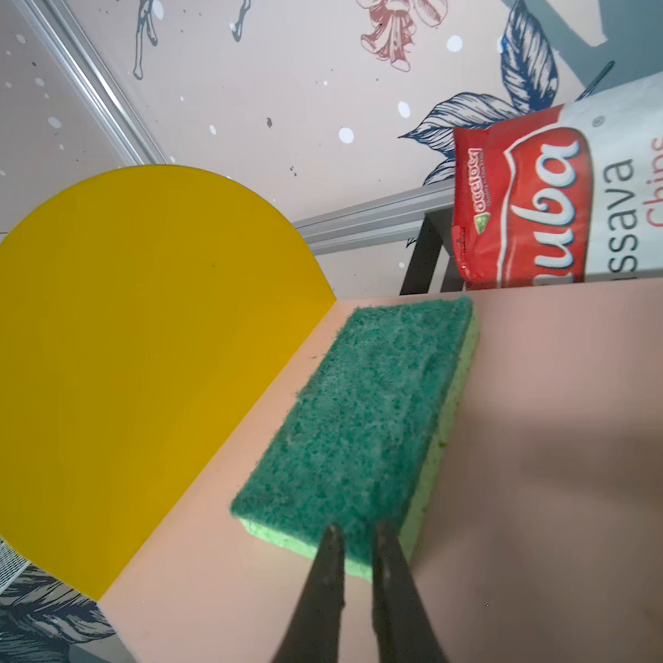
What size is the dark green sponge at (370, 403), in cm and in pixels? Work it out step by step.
True size ≈ 11.3 cm
Opposite edges: (310, 556), (410, 303)
Size in pixels = sqrt((410 - 310)^2 + (556 - 303)^2) = 272 px
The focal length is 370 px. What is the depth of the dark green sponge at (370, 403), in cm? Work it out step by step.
Distance from the camera = focal length * true size / size in pixels = 370 * 11.3 / 272 = 15.4 cm
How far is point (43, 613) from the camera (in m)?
0.47
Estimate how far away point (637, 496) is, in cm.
10.1
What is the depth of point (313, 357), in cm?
23.2
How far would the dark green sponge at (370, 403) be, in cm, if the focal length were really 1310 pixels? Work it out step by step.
Distance from the camera = focal length * true size / size in pixels = 1310 * 11.3 / 272 = 54.4 cm
